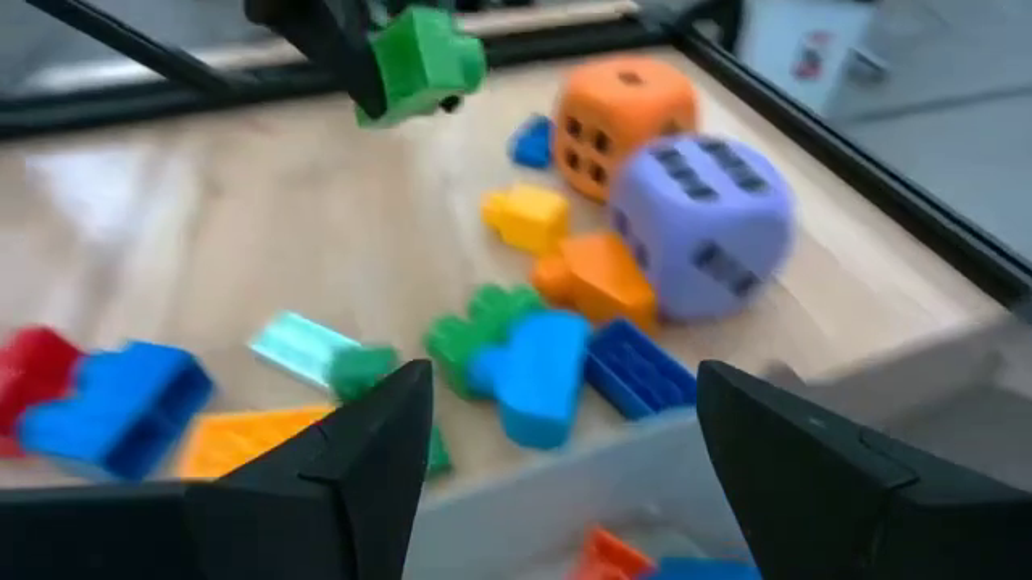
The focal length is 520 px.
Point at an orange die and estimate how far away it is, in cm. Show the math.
Position in the image: (629, 103)
Edges: (555, 161), (676, 67)
Size in pixels = √((676 - 555)² + (161 - 67)²) = 153 px
Actual size ≈ 10.7 cm
Depth = focal length · actual size / size in pixels = 520 · 10.7 / 153 = 36.4 cm
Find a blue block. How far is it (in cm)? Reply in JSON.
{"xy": [108, 429], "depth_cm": 23.6}
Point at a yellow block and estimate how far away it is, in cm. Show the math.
Position in the image: (524, 210)
Edges: (484, 202), (567, 230)
Size in pixels = √((567 - 484)² + (230 - 202)²) = 88 px
Actual size ≈ 6.0 cm
Depth = focal length · actual size / size in pixels = 520 · 6.0 / 88 = 35.5 cm
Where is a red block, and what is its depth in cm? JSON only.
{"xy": [41, 356], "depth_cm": 27.6}
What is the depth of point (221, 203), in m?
0.41
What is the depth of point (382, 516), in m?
0.08
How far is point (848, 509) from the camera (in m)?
0.06
